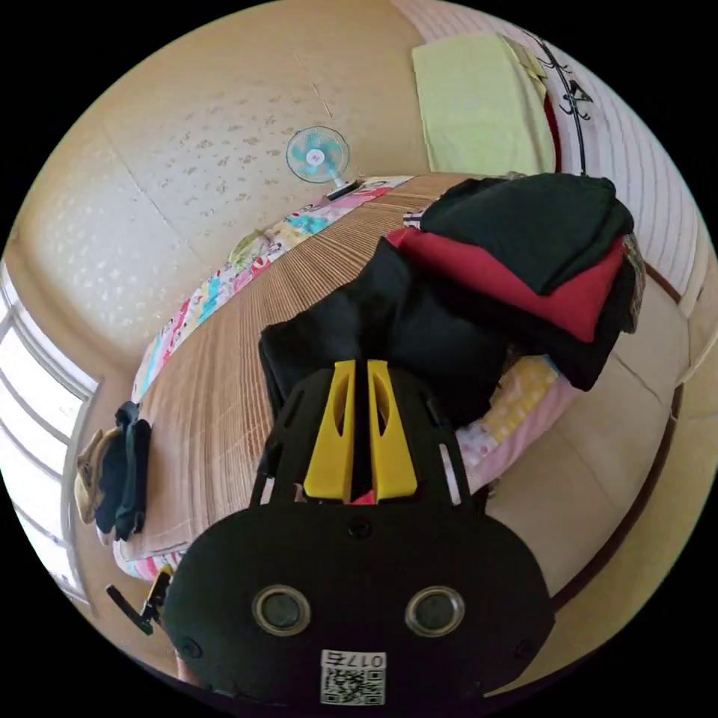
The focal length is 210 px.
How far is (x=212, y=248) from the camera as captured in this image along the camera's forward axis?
3.625 feet

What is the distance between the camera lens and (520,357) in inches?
7.48

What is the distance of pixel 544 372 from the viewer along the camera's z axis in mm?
169

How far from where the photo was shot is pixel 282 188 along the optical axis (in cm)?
102.3

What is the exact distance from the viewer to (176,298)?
1.192 meters

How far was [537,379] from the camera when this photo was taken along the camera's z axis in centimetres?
17.1

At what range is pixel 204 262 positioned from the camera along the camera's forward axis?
1139 millimetres

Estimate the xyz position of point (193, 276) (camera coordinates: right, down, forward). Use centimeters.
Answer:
(-121.2, -66.1, 116.1)

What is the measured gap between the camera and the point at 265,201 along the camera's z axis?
41.02 inches

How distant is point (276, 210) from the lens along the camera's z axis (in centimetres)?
111.4
